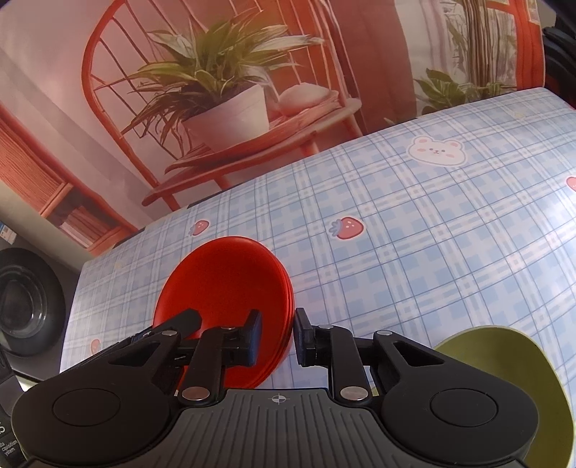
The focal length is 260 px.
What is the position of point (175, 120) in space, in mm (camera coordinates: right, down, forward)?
(-166, -217, 387)

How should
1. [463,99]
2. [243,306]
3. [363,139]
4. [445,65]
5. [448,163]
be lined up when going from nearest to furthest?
[243,306]
[448,163]
[363,139]
[445,65]
[463,99]

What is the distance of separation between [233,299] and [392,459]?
0.159 meters

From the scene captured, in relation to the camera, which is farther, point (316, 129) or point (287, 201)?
point (316, 129)

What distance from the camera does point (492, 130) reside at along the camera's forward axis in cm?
21.5

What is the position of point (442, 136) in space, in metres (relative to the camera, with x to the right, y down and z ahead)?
(0.191, -0.131, 0.244)

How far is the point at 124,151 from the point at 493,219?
1.792 feet

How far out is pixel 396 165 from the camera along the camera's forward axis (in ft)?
0.818

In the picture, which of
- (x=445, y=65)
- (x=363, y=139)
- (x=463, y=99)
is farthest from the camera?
(x=463, y=99)

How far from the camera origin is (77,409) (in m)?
0.041

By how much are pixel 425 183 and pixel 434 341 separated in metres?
0.147

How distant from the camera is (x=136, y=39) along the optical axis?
0.844ft

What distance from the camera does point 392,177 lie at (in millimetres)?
244

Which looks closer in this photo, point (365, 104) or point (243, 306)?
point (243, 306)

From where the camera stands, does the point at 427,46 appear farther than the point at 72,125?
No

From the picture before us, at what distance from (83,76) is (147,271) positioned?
13.20 inches

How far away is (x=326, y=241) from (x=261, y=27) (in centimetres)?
31.8

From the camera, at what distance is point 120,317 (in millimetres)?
305

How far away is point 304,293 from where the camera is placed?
0.726 feet

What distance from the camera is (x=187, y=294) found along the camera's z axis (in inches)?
7.51

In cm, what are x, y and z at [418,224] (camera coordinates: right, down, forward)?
(12.2, -2.3, 20.7)

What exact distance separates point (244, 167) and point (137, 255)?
0.820 feet

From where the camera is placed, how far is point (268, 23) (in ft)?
0.916
